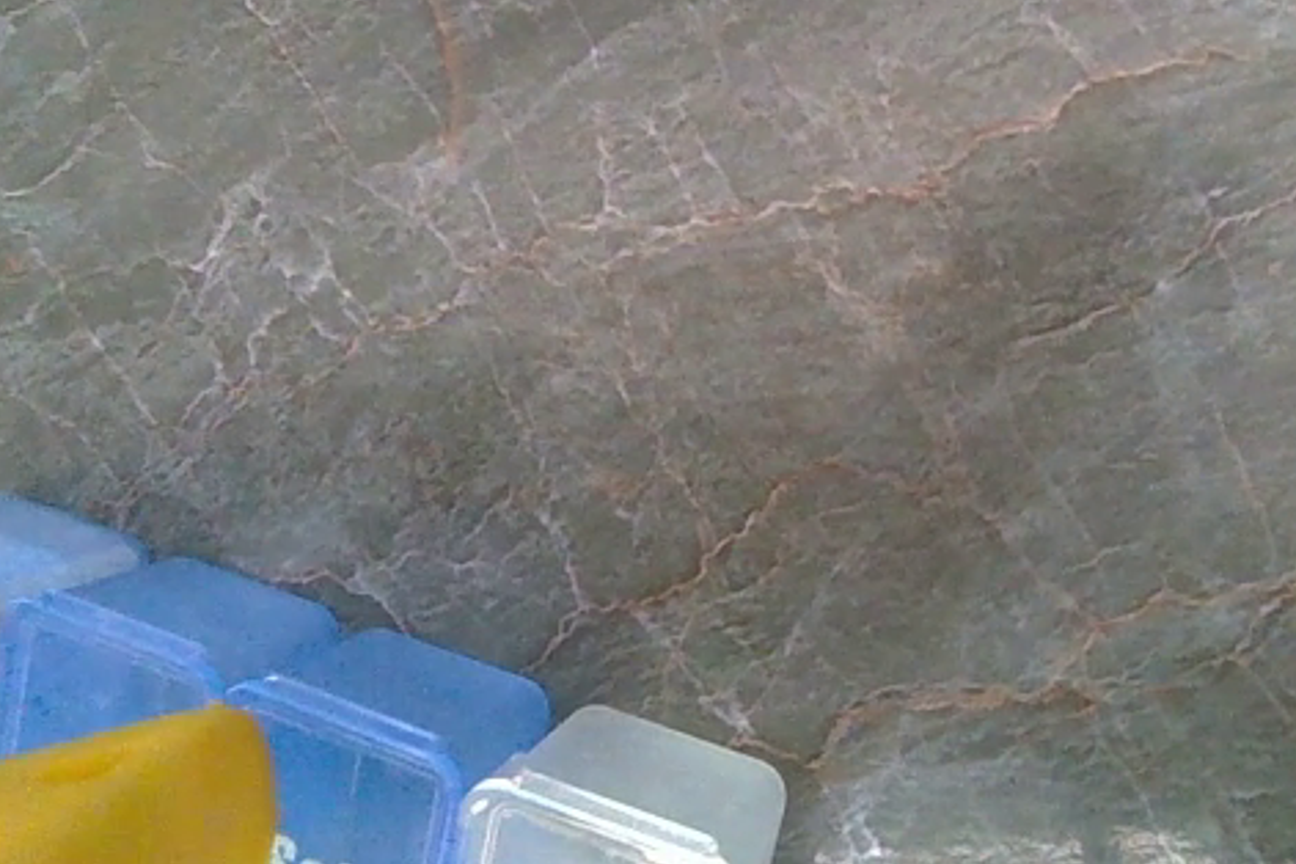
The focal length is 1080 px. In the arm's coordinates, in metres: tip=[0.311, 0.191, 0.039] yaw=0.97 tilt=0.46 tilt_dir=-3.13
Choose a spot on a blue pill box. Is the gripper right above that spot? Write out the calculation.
Blue pill box: pixel (152, 642)
Going straight down, the gripper lands at: (872, 670)
Offset right in the picture ≈ -0.072 m
Offset up in the picture ≈ 0.004 m
Picture right, in the arm's axes = (cos(yaw), sin(yaw)) = (cos(0.97), sin(0.97)) = (0.565, 0.825)
Picture up, in the arm's axes = (-sin(yaw), cos(yaw)) = (-0.825, 0.565)
Move = offset right × picture right + offset up × picture up = -0.072 × (0.565, 0.825) + 0.004 × (-0.825, 0.565) = (-0.044, -0.057) m
Goal = tip + move = (0.311, 0.191) + (-0.044, -0.057) = (0.267, 0.134) m
Distance to move = √((-0.044)² + (-0.057)²) = 0.072 m
Lined up (within 0.02 m)? 0.072 ≥ 0.02, so no
